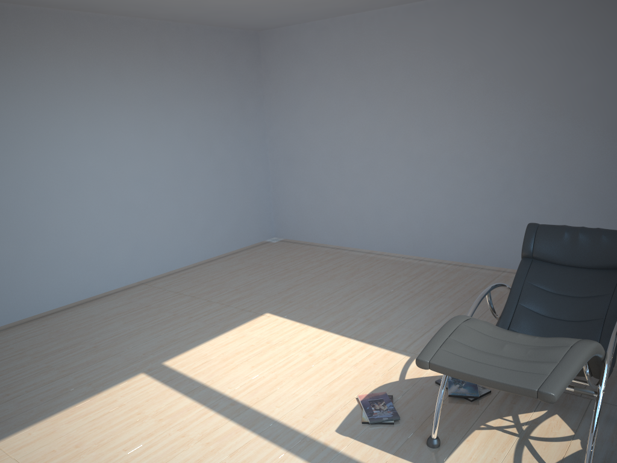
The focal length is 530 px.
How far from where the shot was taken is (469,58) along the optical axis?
222 inches

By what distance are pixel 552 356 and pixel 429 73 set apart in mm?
4227

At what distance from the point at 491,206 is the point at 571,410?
2.96m

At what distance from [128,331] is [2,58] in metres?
2.71

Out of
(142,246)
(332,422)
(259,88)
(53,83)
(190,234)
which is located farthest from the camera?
(259,88)

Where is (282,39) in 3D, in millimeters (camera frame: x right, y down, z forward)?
(-348, -2548, 7095)

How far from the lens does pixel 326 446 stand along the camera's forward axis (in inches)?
119

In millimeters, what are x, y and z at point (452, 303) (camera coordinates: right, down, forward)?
(1355, 679, 5039)

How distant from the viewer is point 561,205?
17.6ft

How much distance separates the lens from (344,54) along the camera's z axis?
21.5ft

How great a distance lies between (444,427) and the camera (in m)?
3.12

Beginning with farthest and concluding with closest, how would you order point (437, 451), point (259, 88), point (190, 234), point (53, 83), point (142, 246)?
point (259, 88)
point (190, 234)
point (142, 246)
point (53, 83)
point (437, 451)

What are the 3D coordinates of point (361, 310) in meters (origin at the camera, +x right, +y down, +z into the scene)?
(0.50, 0.74, 5.00)

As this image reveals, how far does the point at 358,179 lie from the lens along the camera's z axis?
22.4 feet

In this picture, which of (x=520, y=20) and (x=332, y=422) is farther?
(x=520, y=20)

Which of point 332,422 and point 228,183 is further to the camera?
point 228,183

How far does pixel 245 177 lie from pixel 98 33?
2.61 meters

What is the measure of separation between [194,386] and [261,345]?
2.47ft

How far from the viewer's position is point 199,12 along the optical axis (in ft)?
18.8

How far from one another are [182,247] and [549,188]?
423 centimetres

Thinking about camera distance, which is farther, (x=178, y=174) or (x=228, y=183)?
(x=228, y=183)

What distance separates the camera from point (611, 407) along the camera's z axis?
3228 millimetres

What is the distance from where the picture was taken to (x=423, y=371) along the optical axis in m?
3.80
